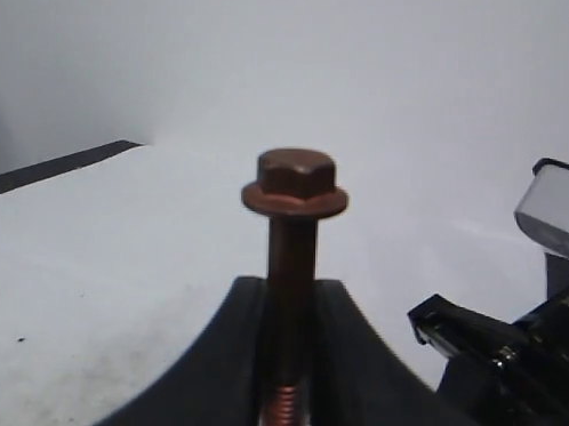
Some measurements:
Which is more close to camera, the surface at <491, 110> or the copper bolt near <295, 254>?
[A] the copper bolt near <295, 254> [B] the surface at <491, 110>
[A] the copper bolt near <295, 254>
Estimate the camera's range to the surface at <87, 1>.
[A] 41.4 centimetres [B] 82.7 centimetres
[B] 82.7 centimetres
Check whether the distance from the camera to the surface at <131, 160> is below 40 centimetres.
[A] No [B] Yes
[A] No
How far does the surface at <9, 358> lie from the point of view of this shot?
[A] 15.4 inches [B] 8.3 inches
[A] 15.4 inches
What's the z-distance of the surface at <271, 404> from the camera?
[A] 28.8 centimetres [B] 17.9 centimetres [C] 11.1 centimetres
[C] 11.1 centimetres
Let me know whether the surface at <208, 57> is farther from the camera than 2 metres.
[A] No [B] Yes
[A] No
